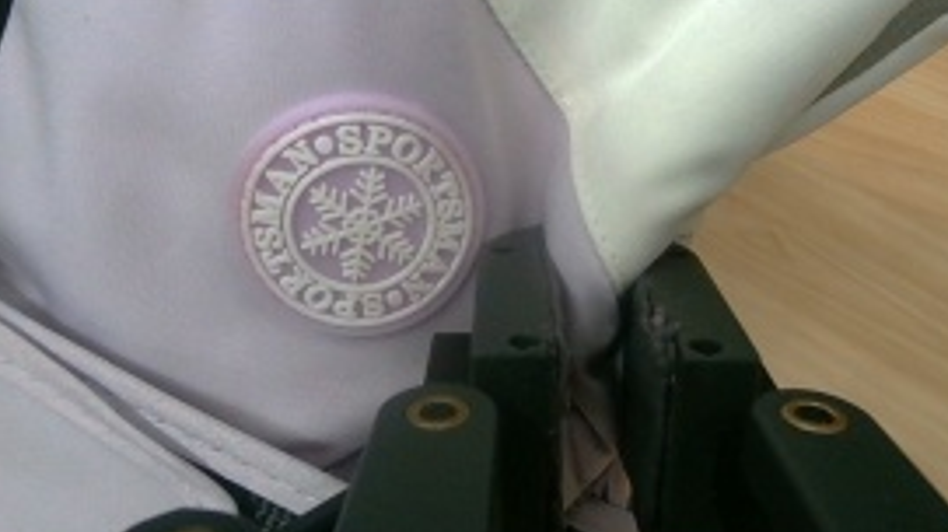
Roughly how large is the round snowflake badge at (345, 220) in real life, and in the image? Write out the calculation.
Actual size ≈ 2.8 cm
Endpoints: (243, 220), (474, 220)
Size in the image = 474 − 243 = 231 px
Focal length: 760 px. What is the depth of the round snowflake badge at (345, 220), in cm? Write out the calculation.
Depth = focal length × actual size / size in the image = 760 × 2.8 / 231 = 9.2 cm
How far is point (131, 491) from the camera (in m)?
0.089
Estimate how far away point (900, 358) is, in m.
0.271
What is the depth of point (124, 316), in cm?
9.6
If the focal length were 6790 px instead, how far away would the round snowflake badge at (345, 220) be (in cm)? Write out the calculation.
Depth = focal length × actual size / size in the image = 6790 × 2.8 / 231 = 82.3 cm
